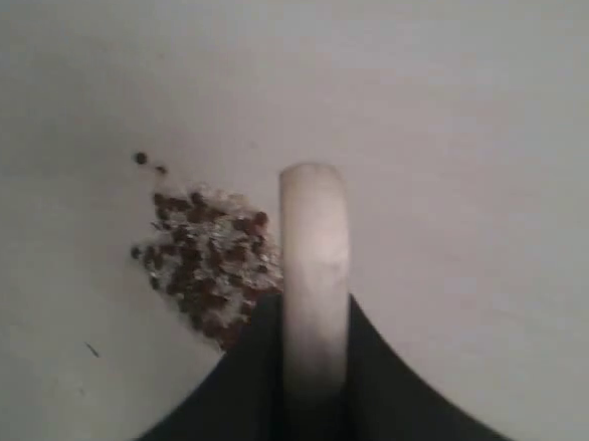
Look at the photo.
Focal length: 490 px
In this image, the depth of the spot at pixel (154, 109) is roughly 31.4 centimeters.
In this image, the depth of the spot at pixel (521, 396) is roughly 21.7 centimeters.
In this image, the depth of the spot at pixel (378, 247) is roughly 24.6 centimeters.
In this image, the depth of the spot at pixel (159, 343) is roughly 32.0 centimeters.
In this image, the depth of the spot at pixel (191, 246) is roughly 29.6 centimeters.
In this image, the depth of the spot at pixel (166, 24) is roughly 30.6 centimeters.
